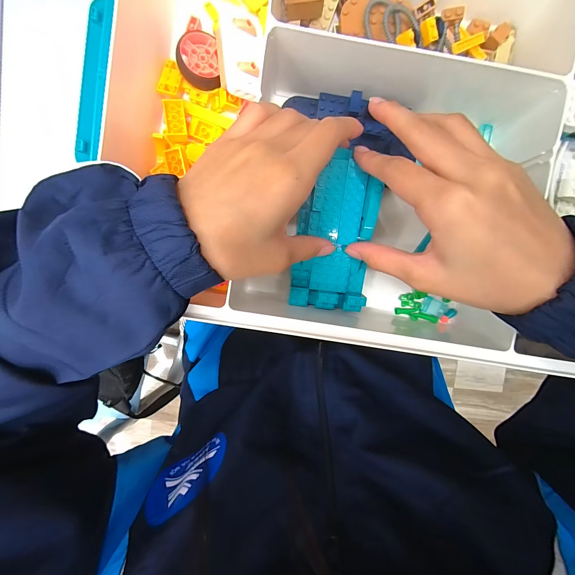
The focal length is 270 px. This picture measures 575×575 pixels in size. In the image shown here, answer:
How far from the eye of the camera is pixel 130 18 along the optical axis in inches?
7.27

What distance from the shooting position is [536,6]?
21.8 centimetres

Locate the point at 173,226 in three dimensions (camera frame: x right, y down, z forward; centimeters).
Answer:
(-5.7, -3.1, 13.7)

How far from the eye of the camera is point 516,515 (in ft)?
0.54

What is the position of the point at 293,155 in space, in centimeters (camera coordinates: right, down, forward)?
(0.3, -7.1, 14.8)

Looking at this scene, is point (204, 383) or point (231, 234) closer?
point (231, 234)

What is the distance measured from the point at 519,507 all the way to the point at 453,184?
0.648ft

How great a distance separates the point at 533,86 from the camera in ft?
0.66

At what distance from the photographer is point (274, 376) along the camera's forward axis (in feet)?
0.89

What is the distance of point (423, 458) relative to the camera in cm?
19.6

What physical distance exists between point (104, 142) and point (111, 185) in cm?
4.2

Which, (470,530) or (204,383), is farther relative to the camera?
(204,383)

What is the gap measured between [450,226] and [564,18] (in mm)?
201

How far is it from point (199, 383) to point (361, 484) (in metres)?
0.25

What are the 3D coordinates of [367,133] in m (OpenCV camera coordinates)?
(0.067, -0.127, 0.228)

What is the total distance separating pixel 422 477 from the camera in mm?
189

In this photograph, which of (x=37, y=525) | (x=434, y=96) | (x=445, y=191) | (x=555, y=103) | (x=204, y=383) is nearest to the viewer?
(x=445, y=191)

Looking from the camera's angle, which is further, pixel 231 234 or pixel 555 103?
pixel 555 103

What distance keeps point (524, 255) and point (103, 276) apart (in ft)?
0.70

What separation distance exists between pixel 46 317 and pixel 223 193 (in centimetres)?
10.7

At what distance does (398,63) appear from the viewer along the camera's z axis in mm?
217

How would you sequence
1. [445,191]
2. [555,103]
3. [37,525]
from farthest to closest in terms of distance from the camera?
[555,103], [37,525], [445,191]

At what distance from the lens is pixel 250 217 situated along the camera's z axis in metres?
0.15
